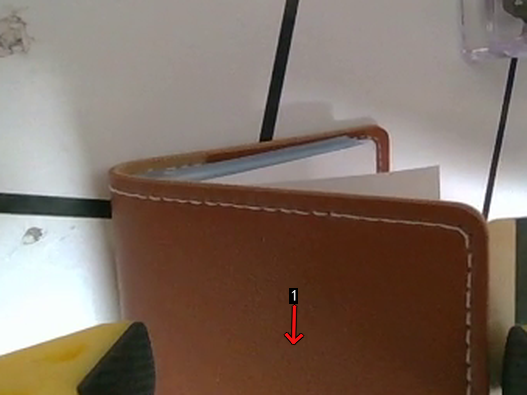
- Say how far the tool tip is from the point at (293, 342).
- 0.7 centimetres
